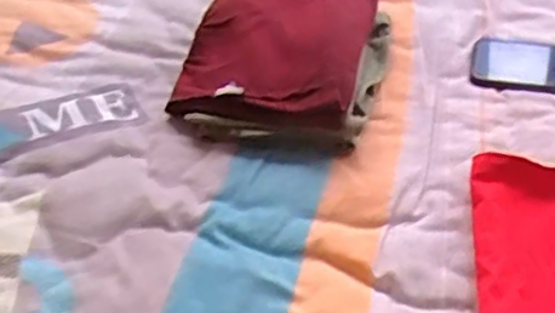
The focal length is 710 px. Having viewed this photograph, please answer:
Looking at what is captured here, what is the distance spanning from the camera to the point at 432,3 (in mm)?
871

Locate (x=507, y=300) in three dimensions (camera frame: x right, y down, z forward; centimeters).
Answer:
(17.5, 10.9, 53.8)

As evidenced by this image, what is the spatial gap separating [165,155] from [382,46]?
0.28 metres

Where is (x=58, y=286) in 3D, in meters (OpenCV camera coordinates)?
(-0.171, 0.101, 0.566)

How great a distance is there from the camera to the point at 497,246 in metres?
0.57

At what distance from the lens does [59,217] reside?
616 millimetres

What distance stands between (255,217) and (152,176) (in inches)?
4.26

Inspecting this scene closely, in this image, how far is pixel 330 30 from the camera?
730 mm

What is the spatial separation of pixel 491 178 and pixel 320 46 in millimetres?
217

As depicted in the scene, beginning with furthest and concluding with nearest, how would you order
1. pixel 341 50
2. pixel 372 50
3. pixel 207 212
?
pixel 372 50
pixel 341 50
pixel 207 212

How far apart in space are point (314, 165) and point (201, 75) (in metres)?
0.15

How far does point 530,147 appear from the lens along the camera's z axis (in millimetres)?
682

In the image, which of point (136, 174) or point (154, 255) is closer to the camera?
point (154, 255)

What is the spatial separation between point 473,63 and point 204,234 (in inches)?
14.63

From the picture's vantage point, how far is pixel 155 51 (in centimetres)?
80.3

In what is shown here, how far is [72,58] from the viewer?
792mm

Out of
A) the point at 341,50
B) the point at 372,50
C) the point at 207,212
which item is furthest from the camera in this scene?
the point at 372,50

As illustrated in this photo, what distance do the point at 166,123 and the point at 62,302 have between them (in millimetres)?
227

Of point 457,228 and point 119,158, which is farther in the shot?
point 119,158

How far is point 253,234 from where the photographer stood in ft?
2.00

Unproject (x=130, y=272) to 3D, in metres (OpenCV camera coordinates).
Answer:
(-0.115, 0.090, 0.563)

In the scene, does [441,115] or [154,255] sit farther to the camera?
[441,115]

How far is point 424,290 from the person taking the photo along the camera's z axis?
572 millimetres
